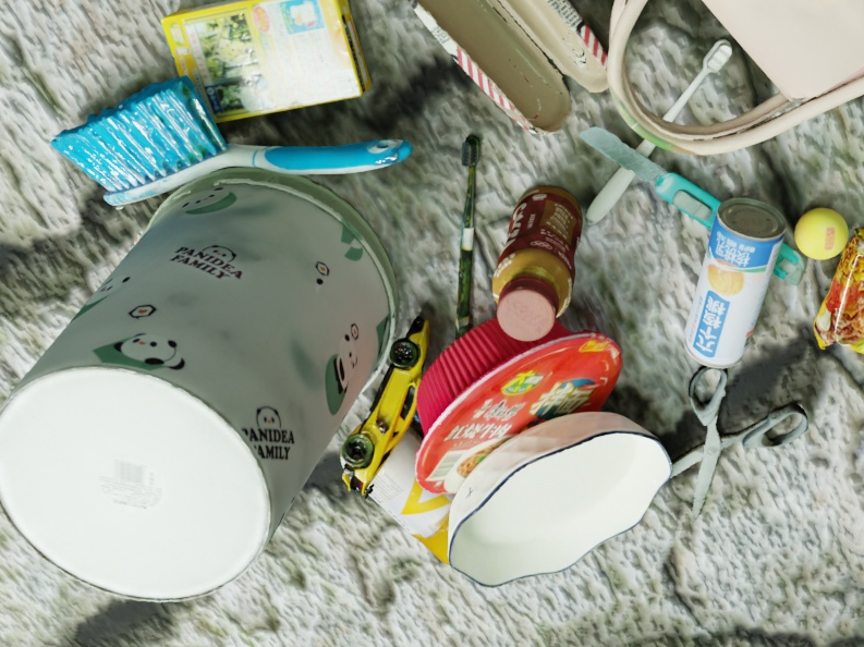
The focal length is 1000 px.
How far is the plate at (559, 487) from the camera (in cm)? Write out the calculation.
Opposite edges: (450, 565), (656, 436)
True span across the view: about 20.6 cm
Span in the image = sqrt((656 - 450)^2 + (565 - 436)^2) = 243 px
Depth = focal length * true span / span in the image = 1000 * 20.6 / 243 = 84.8 cm
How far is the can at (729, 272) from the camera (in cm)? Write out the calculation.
Opposite edges: (758, 200), (711, 367)
True span across the view: about 13.7 cm
Span in the image = sqrt((758 - 711)^2 + (367 - 200)^2) = 173 px
Depth = focal length * true span / span in the image = 1000 * 13.7 / 173 = 79.2 cm
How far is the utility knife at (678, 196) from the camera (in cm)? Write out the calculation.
Opposite edges: (588, 129), (801, 273)
True span across the view: about 20.2 cm
Span in the image = sqrt((801 - 588)^2 + (273 - 129)^2) = 257 px
Depth = focal length * true span / span in the image = 1000 * 20.2 / 257 = 78.6 cm
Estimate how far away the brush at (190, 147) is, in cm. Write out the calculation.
Opposite edges: (101, 185), (409, 142)
True span across the view: about 22.9 cm
Span in the image = sqrt((409 - 101)^2 + (185 - 142)^2) = 311 px
Depth = focal length * true span / span in the image = 1000 * 22.9 / 311 = 73.6 cm
